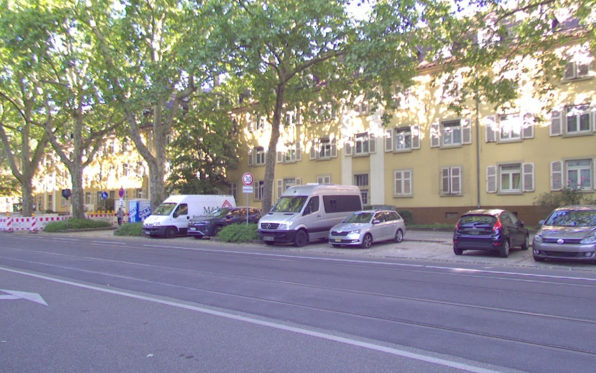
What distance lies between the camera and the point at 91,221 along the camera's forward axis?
4192 cm

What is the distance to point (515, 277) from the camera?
907 cm

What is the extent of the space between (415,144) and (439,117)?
2.23m

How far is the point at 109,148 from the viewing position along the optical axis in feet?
181

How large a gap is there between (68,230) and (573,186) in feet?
109

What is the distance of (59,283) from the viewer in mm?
9377

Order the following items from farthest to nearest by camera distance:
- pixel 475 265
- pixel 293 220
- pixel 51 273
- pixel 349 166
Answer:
pixel 349 166, pixel 293 220, pixel 475 265, pixel 51 273

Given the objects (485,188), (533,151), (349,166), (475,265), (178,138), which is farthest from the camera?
(178,138)

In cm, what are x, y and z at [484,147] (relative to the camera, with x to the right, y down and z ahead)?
(1117, -227, 2661)

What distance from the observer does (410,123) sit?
29.9 meters

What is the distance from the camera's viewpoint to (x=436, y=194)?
28.5 metres

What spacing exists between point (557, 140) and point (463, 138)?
526cm

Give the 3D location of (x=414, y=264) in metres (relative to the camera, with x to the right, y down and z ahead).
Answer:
(3.17, 2.05, 12.06)

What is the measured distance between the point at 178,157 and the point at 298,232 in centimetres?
2442

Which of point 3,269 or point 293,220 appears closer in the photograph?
point 3,269

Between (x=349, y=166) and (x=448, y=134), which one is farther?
(x=349, y=166)

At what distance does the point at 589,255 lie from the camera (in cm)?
1139

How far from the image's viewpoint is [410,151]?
2973 centimetres

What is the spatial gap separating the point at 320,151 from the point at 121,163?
28.5m

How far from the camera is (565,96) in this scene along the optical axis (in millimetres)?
23975

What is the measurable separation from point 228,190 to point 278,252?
83.5 feet

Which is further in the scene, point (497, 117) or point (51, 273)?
point (497, 117)

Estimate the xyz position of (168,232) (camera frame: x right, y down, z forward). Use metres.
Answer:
(-6.97, 2.40, 24.43)
